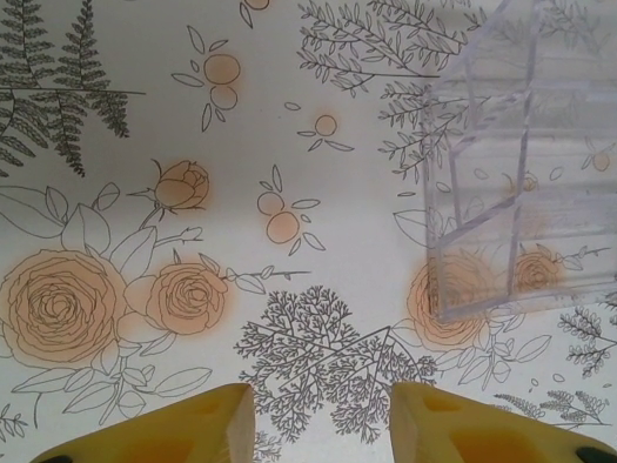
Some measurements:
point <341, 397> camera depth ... 18 centimetres
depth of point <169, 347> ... 16 centimetres
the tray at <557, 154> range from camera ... 20 centimetres
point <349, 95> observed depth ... 18 centimetres
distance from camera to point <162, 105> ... 16 centimetres
